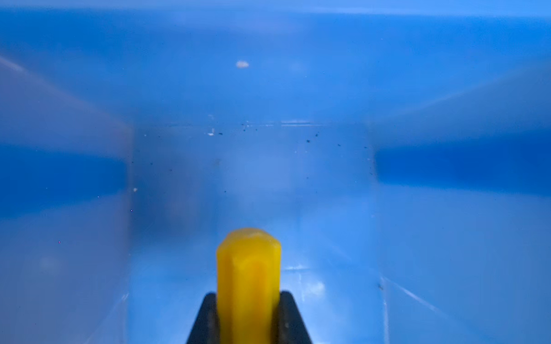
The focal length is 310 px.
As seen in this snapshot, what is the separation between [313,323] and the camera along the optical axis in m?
0.165

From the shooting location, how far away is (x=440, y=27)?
60 mm

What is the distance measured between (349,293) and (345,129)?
0.079 m

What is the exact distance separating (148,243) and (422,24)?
0.138 m

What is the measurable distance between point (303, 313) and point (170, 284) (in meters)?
0.067

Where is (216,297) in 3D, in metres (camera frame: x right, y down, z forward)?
(-0.017, 0.032, 0.090)

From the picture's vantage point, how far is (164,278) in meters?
0.149

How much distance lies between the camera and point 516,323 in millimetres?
104

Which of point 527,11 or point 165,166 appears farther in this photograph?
point 165,166

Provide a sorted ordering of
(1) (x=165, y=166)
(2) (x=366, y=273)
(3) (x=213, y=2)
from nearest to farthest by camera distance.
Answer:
(3) (x=213, y=2)
(1) (x=165, y=166)
(2) (x=366, y=273)

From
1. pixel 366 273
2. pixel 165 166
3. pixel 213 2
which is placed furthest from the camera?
pixel 366 273

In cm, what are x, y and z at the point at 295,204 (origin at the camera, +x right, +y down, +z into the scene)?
(0.9, 1.5, 16.2)

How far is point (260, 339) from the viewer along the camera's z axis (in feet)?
0.256

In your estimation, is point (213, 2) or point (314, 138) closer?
point (213, 2)

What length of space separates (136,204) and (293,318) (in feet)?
0.329

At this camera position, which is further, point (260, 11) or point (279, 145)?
point (279, 145)

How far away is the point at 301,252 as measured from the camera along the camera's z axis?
0.163m

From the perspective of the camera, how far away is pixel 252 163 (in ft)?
0.515

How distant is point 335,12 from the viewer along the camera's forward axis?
2.09 inches

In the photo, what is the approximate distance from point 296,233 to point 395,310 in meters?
0.058

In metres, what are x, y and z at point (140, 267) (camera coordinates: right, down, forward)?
(-0.065, 0.042, 0.147)

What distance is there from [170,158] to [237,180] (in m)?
0.035

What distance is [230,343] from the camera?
0.251 ft
